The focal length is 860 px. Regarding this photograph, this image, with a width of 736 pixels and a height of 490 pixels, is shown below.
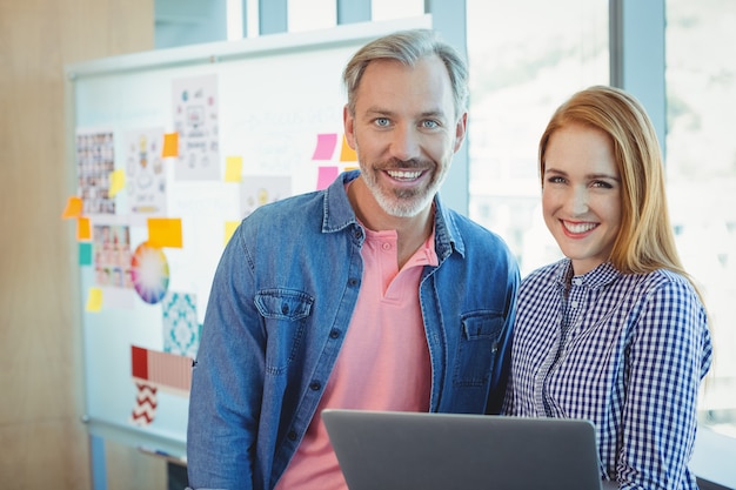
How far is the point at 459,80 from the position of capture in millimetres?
1835

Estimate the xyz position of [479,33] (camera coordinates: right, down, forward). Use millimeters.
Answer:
(427, -813, 3295)

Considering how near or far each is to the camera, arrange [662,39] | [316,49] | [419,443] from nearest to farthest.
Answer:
1. [419,443]
2. [662,39]
3. [316,49]

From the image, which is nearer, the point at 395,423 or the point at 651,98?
the point at 395,423

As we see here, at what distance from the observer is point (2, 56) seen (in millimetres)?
3717

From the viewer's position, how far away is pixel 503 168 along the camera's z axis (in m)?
3.20

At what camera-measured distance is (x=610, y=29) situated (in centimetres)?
232

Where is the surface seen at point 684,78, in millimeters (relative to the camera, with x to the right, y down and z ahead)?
(843, -444, 2281)

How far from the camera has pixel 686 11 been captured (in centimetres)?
227

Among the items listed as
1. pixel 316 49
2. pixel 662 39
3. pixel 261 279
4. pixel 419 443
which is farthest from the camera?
pixel 316 49

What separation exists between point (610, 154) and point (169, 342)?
224 centimetres

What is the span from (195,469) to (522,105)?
1.92 m

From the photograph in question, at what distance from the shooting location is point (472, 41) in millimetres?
3322

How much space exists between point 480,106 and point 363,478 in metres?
2.20

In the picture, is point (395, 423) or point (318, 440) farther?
point (318, 440)

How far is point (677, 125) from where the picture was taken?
7.63 feet

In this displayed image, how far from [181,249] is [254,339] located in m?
1.52

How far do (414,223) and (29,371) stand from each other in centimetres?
260

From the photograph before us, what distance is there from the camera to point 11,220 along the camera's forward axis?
379 cm

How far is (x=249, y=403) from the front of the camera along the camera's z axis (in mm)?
1818

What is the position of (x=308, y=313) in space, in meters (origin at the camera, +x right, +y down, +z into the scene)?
(-0.13, 0.14, 1.81)

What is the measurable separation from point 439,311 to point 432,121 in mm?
401
